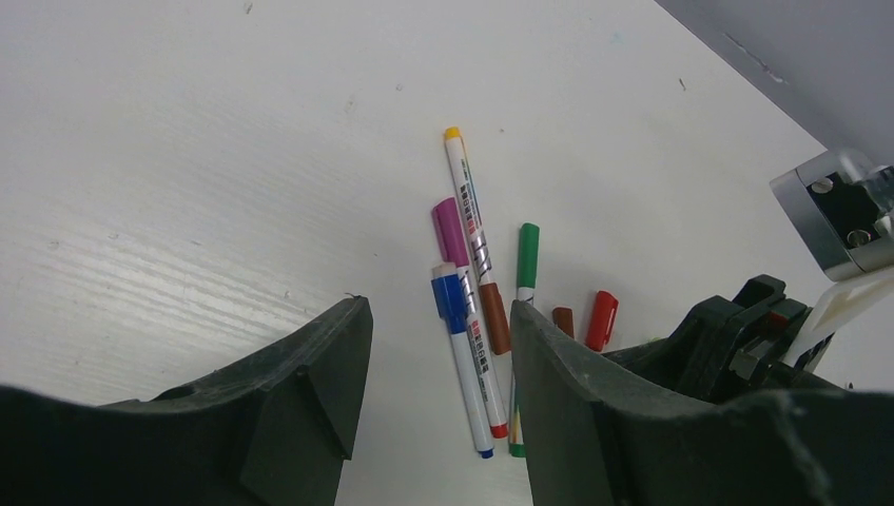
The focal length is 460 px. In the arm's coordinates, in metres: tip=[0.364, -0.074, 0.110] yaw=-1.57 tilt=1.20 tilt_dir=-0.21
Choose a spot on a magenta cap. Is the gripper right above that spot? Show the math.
Magenta cap: at (445, 213)
Where the gripper would land: (355, 334)
Offset right in the picture ~ 0.046 m
Offset up in the picture ~ 0.071 m
Picture right, in the arm's axes = (cos(yaw), sin(yaw)) = (cos(-1.57), sin(-1.57)) = (0.001, -1.000)
Picture up, in the arm's axes = (-sin(yaw), cos(yaw)) = (1.000, 0.001)
Move = offset right * picture right + offset up * picture up = 0.046 * (0.001, -1.000) + 0.071 * (1.000, 0.001) = (0.071, -0.046) m
Target = tip + move = (0.364, -0.074) + (0.071, -0.046) = (0.435, -0.120) m
Distance to move = sqrt(0.071**2 + (-0.046)**2) = 0.085 m
Lined up (within 0.02 m)? 0.085 >= 0.02, so no
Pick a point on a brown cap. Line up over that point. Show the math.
Brown cap: at (491, 300)
Where the gripper would land: (355, 334)
Offset right in the picture ~ 0.078 m
Offset up in the picture ~ 0.023 m
Picture right, in the arm's axes = (cos(yaw), sin(yaw)) = (cos(-1.57), sin(-1.57)) = (0.001, -1.000)
Picture up, in the arm's axes = (-sin(yaw), cos(yaw)) = (1.000, 0.001)
Move = offset right * picture right + offset up * picture up = 0.078 * (0.001, -1.000) + 0.023 * (1.000, 0.001) = (0.023, -0.078) m
Target = tip + move = (0.364, -0.074) + (0.023, -0.078) = (0.387, -0.152) m
Distance to move = sqrt(0.023**2 + (-0.078)**2) = 0.081 m
Lined up to begin with (within 0.02 m)? 0.081 >= 0.02, so no
